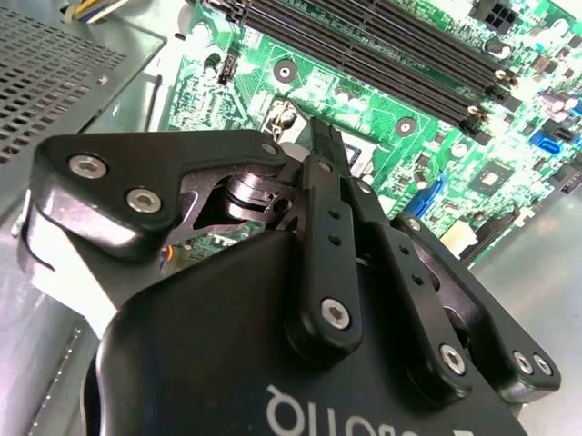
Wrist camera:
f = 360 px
distance from camera to the spot at (x=385, y=269)	0.101 meters
camera range to the spot at (x=75, y=178)	0.072 meters
depth at the spot at (x=343, y=112)	0.198 meters
depth reading for the spot at (x=185, y=100)	0.190 meters
the spot at (x=280, y=17) depth	0.164 meters
farthest of the spot at (x=428, y=384) and the spot at (x=115, y=392)	the spot at (x=428, y=384)
